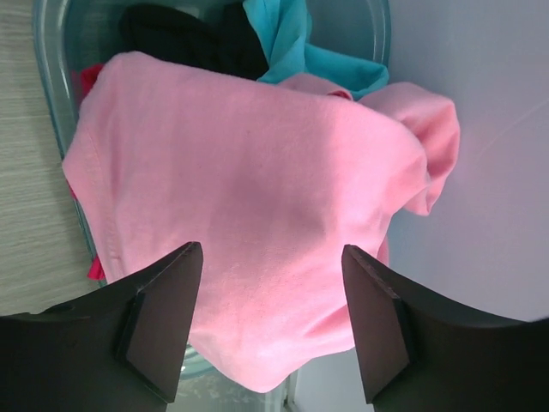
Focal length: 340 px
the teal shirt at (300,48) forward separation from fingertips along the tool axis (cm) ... 14.8
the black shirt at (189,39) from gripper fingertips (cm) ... 17.9
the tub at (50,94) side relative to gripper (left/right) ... left
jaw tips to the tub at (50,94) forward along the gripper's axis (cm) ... 7.6
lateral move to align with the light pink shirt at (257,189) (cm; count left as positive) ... 0.7
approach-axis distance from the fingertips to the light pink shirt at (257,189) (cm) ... 4.4
